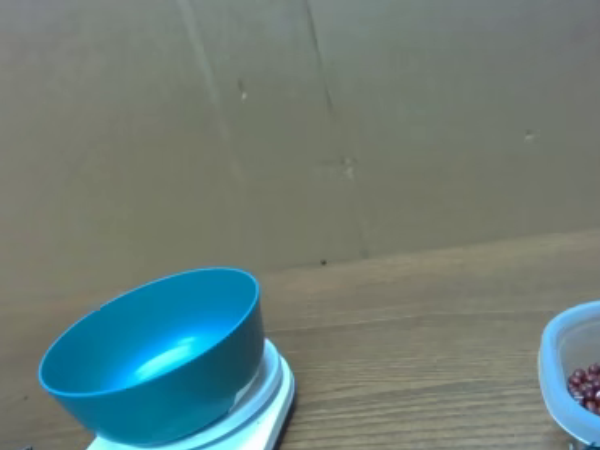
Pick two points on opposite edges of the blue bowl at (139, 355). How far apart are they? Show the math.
True size ≈ 13.7 cm
Edge pixels: (67, 408), (260, 312)
Size in the image = √((260 − 67)² + (408 − 312)²) = 216 px
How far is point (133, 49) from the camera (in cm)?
59.7
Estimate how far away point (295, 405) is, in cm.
42.5
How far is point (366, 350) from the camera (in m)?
0.468
